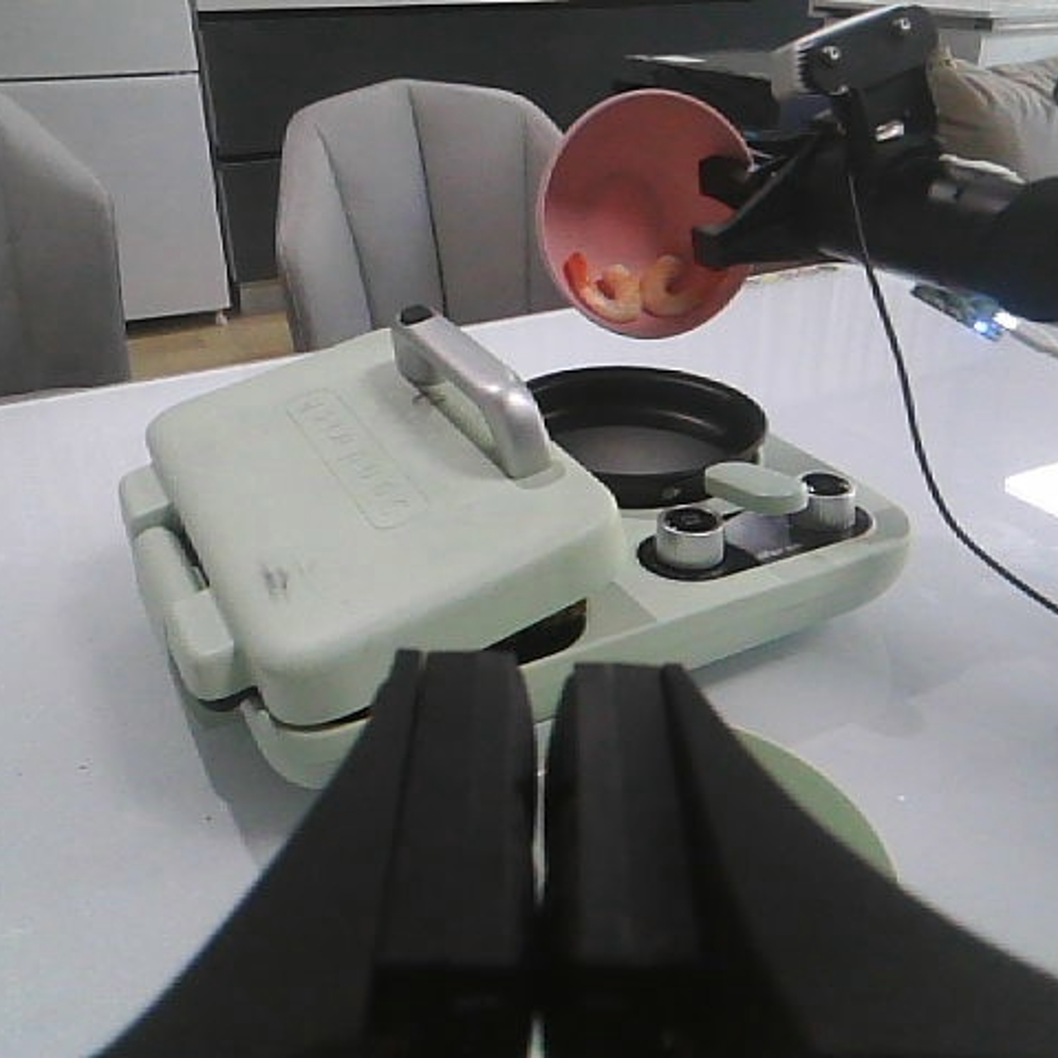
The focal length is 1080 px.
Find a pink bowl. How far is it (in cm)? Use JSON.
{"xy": [622, 203], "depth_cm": 60.9}
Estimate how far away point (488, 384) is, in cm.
48.0
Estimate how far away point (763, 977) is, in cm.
6.7
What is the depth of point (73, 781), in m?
0.481
